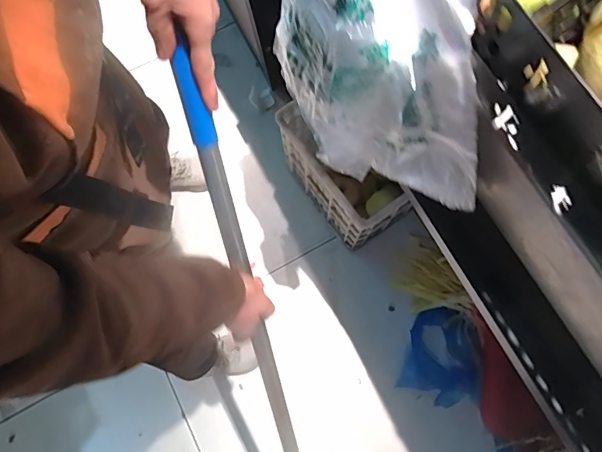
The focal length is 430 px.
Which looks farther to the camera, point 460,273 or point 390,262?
point 390,262

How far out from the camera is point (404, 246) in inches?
49.24

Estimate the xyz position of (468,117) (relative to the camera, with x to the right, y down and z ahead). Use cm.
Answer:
(18.4, -12.0, 47.2)

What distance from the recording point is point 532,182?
0.44 m

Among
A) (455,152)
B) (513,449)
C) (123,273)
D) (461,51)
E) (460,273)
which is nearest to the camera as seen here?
(123,273)

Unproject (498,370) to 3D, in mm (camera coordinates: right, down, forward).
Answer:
(493, 357, 1105)

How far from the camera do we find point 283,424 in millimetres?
707

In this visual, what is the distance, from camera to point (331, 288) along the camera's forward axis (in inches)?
48.81

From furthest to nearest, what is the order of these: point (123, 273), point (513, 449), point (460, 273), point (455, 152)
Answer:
point (513, 449)
point (460, 273)
point (455, 152)
point (123, 273)

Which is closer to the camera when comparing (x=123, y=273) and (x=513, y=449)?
(x=123, y=273)

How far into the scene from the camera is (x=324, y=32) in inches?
21.91

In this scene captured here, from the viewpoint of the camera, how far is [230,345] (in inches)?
44.43

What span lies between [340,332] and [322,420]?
225mm

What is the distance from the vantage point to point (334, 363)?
1.20m

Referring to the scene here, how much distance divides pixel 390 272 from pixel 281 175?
17.01 inches

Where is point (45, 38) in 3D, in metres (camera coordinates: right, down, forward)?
(-0.142, -0.105, 0.237)

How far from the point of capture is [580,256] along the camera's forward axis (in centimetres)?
43.3

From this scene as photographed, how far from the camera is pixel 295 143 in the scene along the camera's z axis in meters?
1.06

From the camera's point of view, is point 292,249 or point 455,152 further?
point 292,249

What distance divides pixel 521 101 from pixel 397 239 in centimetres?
82.5

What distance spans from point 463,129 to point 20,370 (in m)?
0.46

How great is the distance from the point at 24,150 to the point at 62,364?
16.2 centimetres

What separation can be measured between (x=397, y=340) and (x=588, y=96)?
0.94 meters
